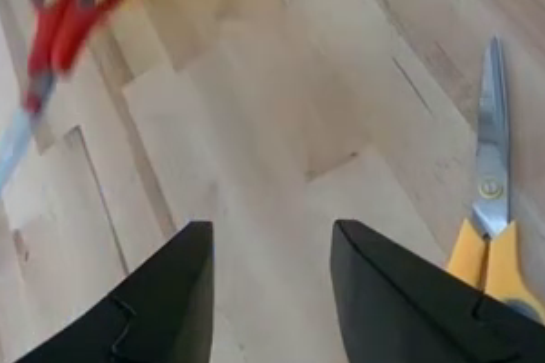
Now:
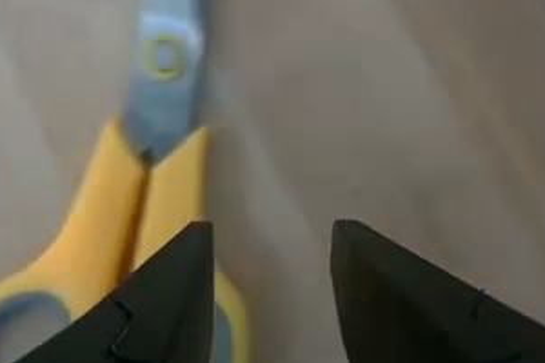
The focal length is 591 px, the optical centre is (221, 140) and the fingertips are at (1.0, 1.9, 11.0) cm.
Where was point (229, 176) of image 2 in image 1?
[536, 248]
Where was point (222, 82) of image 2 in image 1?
[525, 200]
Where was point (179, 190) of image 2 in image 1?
[506, 251]
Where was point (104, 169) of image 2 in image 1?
[464, 243]
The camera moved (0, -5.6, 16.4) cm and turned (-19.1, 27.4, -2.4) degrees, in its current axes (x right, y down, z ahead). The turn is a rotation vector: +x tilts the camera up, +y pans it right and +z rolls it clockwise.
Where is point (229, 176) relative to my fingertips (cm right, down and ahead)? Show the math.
Match in image 1: (536, 248)
Lens distortion: small
Corrected for the turn = (536, 248) rotated by (19.1, -27.4, 2.4) degrees = (225, 50)
Disparity in y = 50 - 176 = -126 px
Pixels from centre = 50 - 140 = -90 px
Depth = (focal length · move down - pixels from centre · move ahead) / disparity = (591 · (-5.6) - (-90) · 16.4) / (-126) = (-3309.6 - (-1476)) / (-126) = -1833.6 / (-126) = 14.6 cm
Right of the camera = (x - centre x) · depth / focal length = (229 - 221) · 14.6 / 591 = 0.2 cm
Down from the camera = (y - centre y) · depth / focal length = (176 - 140) · 14.6 / 591 = 0.9 cm
From the fingertips = (right, down, depth) - fingertips = (0.2, 0.9, 14.6) - (1.0, 1.9, 11.0) = (-0.8, -1.0, 3.6) cm
Between the fingers? no
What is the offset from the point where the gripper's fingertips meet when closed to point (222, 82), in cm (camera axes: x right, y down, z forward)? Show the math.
Match in image 1: (525, 200)
Lens distortion: small
Corrected for the turn = (525, 200) rotated by (19.1, -27.4, 2.4) degrees = (221, 7)
Disparity in y = 7 - 82 = -75 px
Pixels from centre = 7 - 140 = -133 px
Depth = (focal length · move down - pixels from centre · move ahead) / disparity = (591 · (-5.6) - (-133) · 16.4) / (-75) = (-3309.6 - (-2181.2)) / (-75) = -1128.4 / (-75) = 15.0 cm
Right of the camera = (x - centre x) · depth / focal length = (222 - 221) · 15.0 / 591 = 0.0 cm
Down from the camera = (y - centre y) · depth / focal length = (82 - 140) · 15.0 / 591 = -1.5 cm
From the fingertips = (right, down, depth) - fingertips = (0.0, -1.5, 15.0) - (1.0, 1.9, 11.0) = (-1.0, -3.4, 4.0) cm
Between the fingers? no
